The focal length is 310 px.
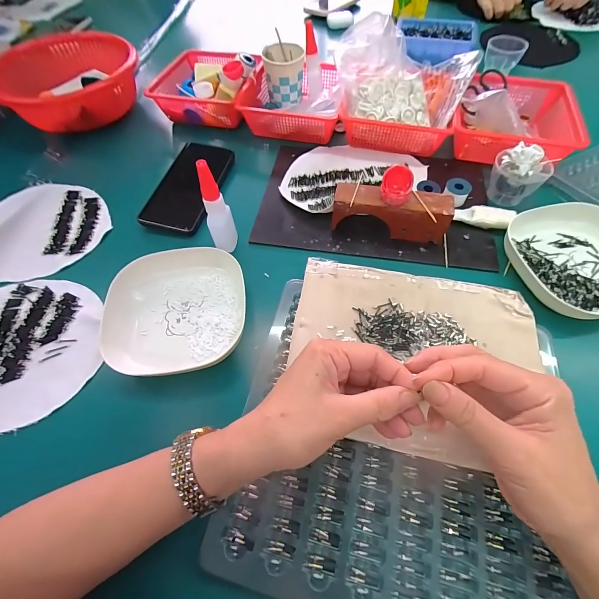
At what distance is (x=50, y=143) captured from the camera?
50.3 cm

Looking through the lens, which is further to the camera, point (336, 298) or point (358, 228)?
point (358, 228)

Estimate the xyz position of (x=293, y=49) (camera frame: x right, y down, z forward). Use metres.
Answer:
(-0.009, -0.400, 0.497)

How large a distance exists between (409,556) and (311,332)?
0.186 metres

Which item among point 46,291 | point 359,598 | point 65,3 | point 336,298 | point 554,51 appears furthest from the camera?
point 65,3

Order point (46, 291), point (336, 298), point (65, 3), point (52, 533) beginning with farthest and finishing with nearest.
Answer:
point (65, 3) > point (46, 291) > point (336, 298) > point (52, 533)

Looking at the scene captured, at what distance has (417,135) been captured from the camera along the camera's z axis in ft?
1.435

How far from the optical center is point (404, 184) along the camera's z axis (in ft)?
1.107

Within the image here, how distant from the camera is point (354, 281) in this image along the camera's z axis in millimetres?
331

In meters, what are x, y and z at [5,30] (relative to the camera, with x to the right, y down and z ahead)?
(-0.649, -0.593, 0.685)

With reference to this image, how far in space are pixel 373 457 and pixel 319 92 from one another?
0.531 m

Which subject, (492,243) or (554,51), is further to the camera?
(554,51)

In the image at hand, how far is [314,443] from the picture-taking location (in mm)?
194

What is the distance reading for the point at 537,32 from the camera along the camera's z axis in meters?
0.667

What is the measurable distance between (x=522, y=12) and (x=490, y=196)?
25.24 inches

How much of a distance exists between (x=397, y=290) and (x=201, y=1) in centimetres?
98.4

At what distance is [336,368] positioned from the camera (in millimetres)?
218

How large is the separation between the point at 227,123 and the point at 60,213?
0.278 metres

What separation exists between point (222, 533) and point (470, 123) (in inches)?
24.26

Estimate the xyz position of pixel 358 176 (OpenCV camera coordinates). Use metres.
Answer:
(0.084, -0.175, 0.441)

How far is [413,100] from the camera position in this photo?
422 millimetres

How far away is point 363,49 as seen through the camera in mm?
439

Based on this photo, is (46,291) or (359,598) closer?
(359,598)
